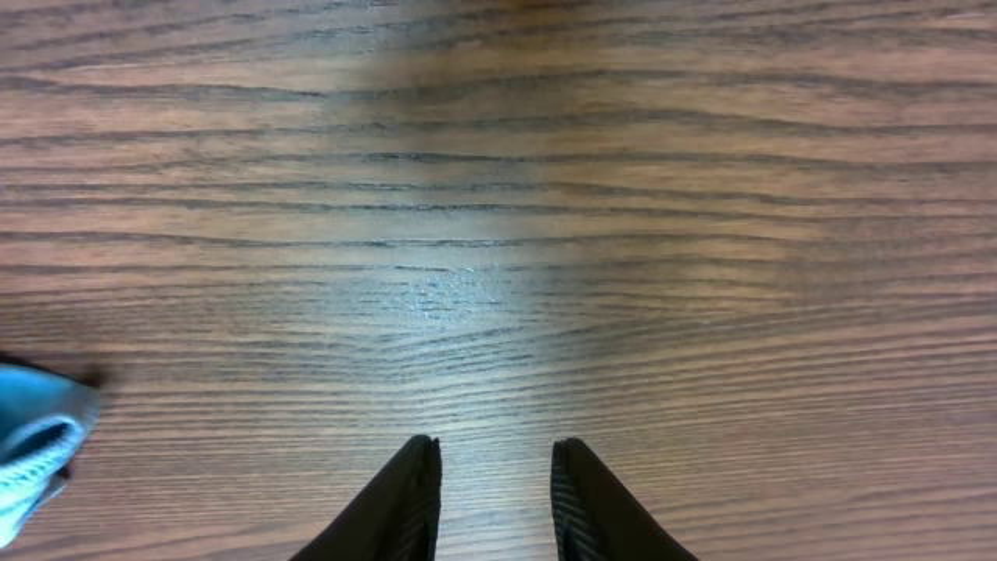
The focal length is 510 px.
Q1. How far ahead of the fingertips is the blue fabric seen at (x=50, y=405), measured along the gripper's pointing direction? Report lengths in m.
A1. 0.042 m.

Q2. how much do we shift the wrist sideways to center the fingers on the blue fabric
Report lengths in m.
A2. Left: 0.127 m.

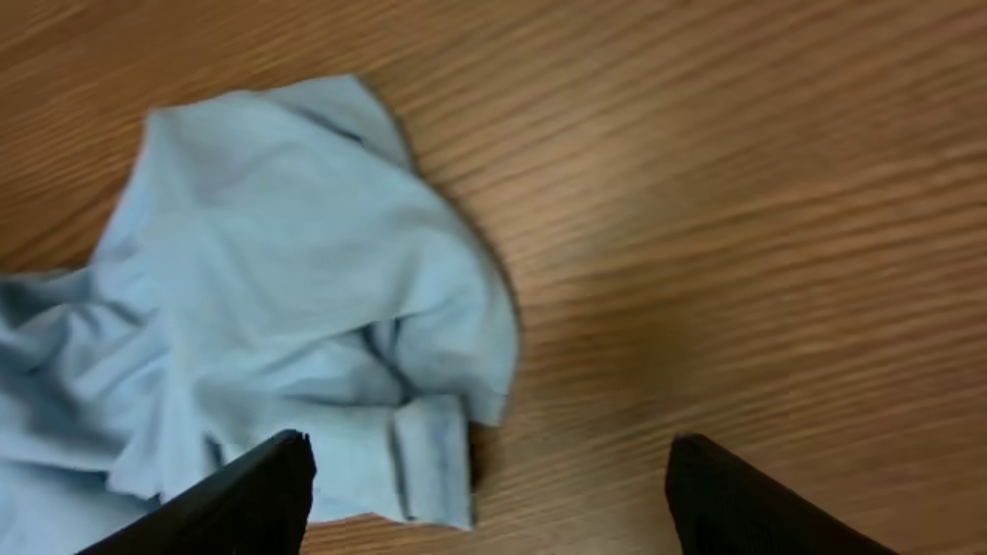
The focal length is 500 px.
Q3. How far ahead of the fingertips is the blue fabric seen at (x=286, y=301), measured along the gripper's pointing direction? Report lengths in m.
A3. 0.110 m.

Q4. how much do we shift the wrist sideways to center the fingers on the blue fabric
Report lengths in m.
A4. Left: 0.084 m.

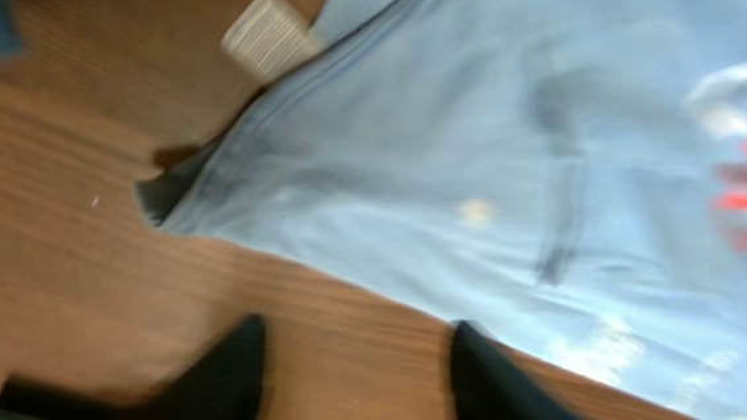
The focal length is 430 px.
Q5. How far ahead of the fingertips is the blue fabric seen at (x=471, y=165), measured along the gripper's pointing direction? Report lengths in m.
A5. 0.099 m.

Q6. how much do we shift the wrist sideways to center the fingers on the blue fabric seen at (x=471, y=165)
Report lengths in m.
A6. Right: 0.049 m.

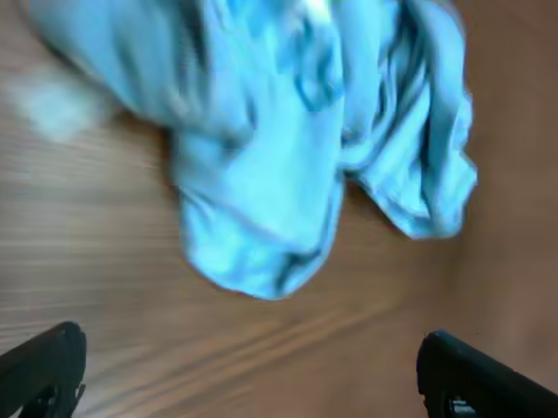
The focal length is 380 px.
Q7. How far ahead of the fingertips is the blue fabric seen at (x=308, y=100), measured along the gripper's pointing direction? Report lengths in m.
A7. 0.182 m.

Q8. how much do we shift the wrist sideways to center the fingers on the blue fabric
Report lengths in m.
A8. Right: 0.036 m.

